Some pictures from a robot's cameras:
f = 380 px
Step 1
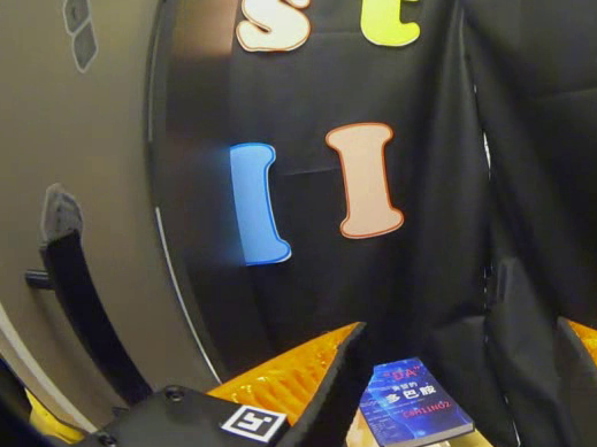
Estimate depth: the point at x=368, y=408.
Around 0.611 m.
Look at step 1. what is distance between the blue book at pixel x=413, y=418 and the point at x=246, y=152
It comes to 0.681 m.
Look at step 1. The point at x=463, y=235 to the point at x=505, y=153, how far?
0.268 m
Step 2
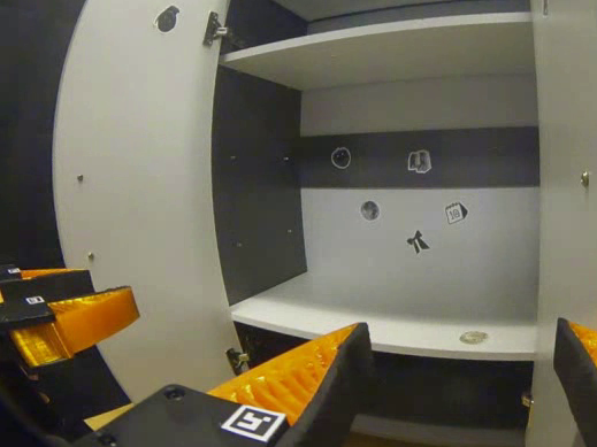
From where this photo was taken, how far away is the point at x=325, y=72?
Roughly 0.587 m from the viewpoint.
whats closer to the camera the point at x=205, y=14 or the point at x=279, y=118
Going with the point at x=205, y=14.
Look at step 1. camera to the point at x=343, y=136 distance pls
Its depth is about 0.861 m.
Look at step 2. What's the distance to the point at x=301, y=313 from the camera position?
0.603 m.
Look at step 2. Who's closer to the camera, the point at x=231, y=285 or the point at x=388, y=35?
The point at x=388, y=35 is nearer the lens.
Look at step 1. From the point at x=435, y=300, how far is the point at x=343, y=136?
Somewhere around 0.548 m.
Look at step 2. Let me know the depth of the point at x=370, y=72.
The point at x=370, y=72 sits about 0.580 m away.
